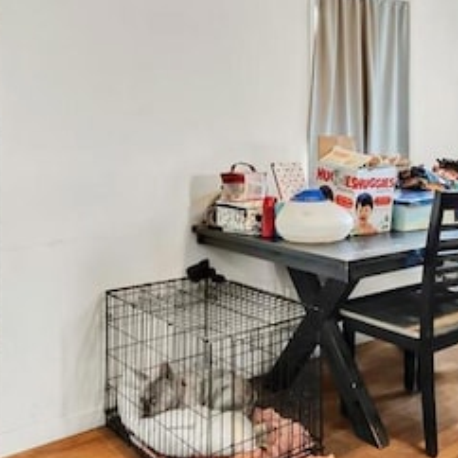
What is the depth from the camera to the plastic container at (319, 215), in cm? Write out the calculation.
Edges: (274, 218), (354, 219)
Physical span parallel to the image plane ≈ 31.5 cm
Span in pixels = √((354 − 274)² + (219 − 218)²) = 80 px
Focal length ≈ 640 px
Distance = focal length × physical span ÷ span in pixels = 640 × 31.5 ÷ 80 = 252.0 cm
